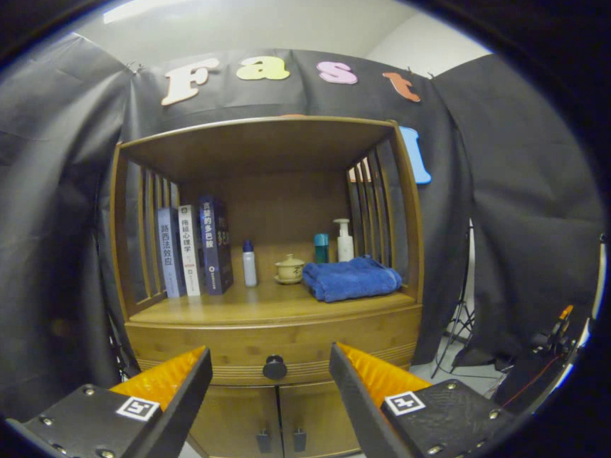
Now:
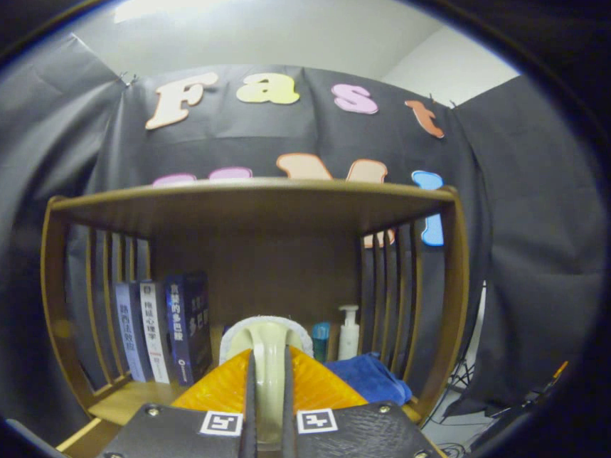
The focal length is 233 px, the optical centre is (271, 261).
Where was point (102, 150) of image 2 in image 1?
[124, 125]
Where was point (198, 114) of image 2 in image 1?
[207, 90]
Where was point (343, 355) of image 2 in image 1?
[342, 259]
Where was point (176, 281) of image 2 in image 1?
[207, 200]
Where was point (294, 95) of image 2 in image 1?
[285, 72]
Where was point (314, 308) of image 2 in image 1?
[314, 228]
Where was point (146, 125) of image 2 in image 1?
[162, 102]
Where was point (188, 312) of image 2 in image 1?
[216, 225]
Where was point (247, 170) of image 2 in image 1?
hidden
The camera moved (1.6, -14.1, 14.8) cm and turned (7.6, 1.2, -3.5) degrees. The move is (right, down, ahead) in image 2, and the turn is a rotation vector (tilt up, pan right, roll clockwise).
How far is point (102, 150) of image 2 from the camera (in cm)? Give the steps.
In image 1: (124, 125)
Lens distortion: too large to triangulate
Estimated depth: about 57.9 cm
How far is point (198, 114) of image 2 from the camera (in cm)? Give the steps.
In image 1: (207, 90)
Lens distortion: too large to triangulate
Estimated depth: about 61.7 cm
